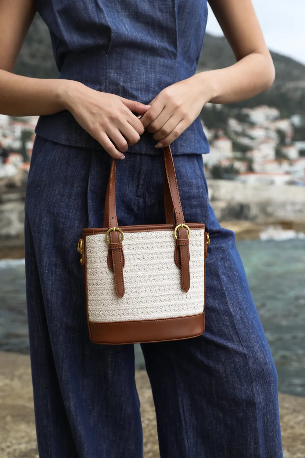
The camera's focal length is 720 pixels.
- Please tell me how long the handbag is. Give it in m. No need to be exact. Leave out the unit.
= 0.3
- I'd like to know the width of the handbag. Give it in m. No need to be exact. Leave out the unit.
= 0.2
